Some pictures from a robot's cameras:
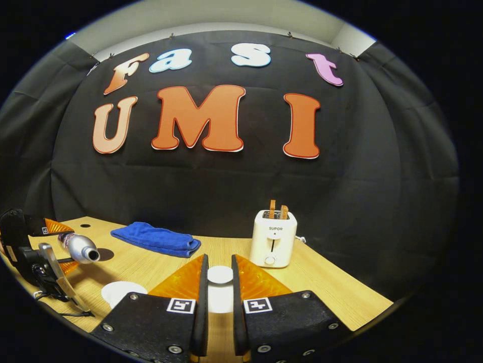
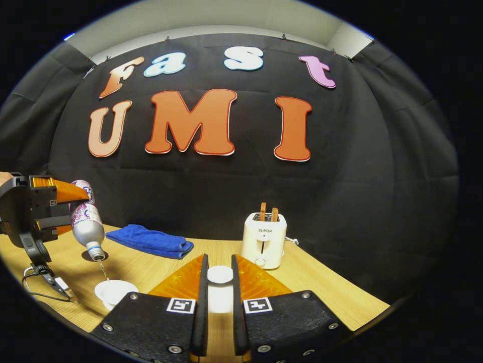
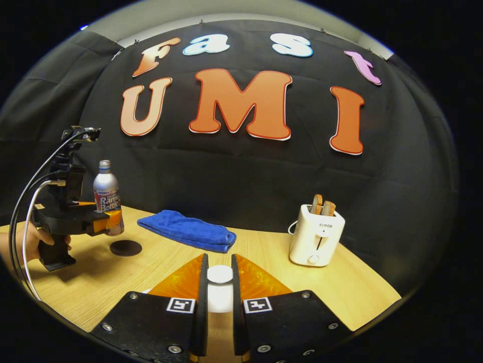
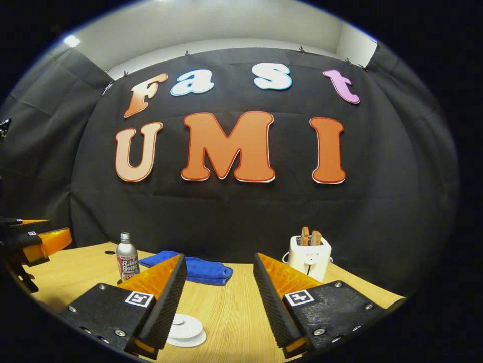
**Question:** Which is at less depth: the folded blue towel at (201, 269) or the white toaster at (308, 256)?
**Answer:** white toaster

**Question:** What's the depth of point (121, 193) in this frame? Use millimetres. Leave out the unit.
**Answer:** 591

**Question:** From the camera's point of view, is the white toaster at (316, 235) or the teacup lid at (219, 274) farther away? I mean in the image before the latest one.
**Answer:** white toaster

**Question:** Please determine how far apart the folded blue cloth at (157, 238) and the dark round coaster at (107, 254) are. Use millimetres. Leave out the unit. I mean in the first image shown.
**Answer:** 196

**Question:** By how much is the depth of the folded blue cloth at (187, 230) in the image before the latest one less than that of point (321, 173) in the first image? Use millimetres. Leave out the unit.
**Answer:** 87

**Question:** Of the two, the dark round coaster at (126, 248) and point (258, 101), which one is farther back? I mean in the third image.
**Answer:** point (258, 101)

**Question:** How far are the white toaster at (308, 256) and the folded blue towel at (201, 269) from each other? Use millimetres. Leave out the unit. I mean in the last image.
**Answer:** 351

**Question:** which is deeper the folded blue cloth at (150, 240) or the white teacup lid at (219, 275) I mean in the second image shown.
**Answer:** folded blue cloth

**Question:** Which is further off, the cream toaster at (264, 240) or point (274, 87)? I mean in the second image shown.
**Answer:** point (274, 87)

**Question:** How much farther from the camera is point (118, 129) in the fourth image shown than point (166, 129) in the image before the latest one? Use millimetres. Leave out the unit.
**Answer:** 93

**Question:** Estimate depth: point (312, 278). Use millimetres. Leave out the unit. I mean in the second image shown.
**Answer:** 308

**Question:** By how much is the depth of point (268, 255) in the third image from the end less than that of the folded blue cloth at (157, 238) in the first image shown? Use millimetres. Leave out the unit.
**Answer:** 103

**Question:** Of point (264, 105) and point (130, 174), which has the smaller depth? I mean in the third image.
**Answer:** point (264, 105)

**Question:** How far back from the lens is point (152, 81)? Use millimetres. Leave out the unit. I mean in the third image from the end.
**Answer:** 524

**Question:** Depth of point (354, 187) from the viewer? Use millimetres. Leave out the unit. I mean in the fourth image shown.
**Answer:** 525

